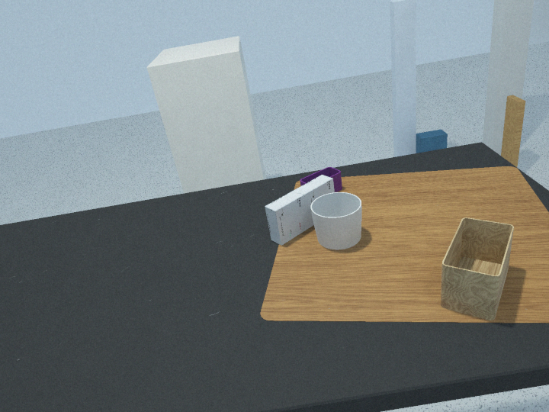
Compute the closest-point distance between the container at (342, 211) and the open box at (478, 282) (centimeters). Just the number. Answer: 13.6
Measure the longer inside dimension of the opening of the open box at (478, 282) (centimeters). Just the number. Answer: 10.2
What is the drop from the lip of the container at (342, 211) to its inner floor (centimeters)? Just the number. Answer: 5.2
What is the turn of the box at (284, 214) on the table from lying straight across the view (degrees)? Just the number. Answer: 40
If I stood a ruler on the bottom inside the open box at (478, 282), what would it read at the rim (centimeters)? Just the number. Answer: 6.1
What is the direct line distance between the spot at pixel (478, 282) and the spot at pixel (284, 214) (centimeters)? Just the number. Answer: 28.6
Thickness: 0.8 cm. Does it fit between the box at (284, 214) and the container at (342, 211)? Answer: yes
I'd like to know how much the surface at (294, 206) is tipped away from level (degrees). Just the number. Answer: 90
